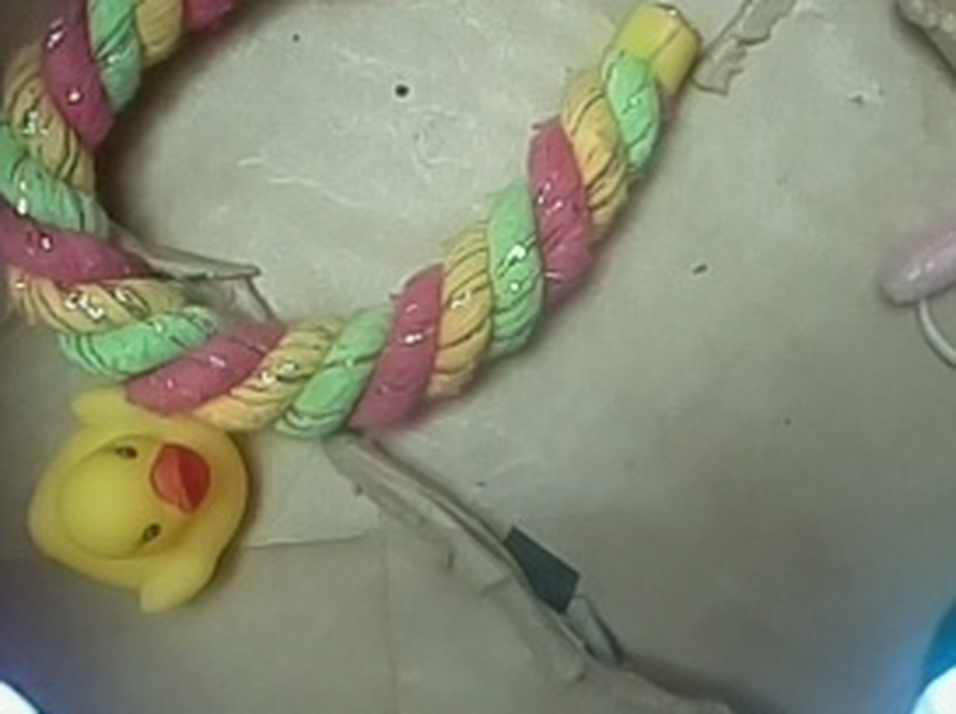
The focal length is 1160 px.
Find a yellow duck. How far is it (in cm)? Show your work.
Location: (138, 505)
Endpoints: (100, 578), (180, 418)
Apparent span = √((180 − 100)² + (578 − 418)²) = 179 px
Real span ≈ 2.8 cm
Distance = focal length × real span ÷ apparent span = 1160 × 2.8 ÷ 179 = 18.1 cm
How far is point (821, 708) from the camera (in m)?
0.180
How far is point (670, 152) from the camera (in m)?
0.185
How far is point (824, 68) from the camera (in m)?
0.181
